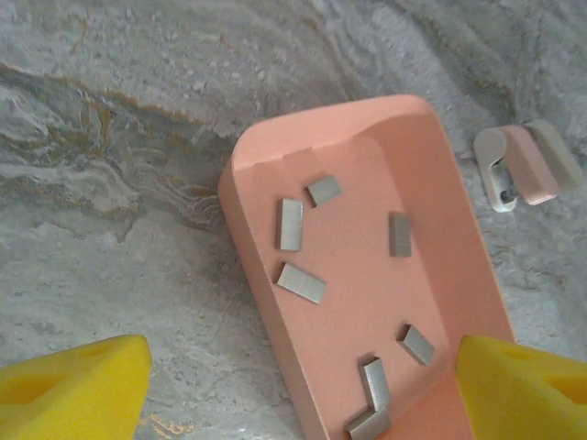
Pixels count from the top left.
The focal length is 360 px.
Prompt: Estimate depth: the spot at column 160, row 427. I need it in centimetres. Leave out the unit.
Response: 15.3

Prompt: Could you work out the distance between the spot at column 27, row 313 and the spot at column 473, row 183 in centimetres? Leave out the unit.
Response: 28.7

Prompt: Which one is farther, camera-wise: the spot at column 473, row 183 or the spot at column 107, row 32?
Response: spot at column 473, row 183

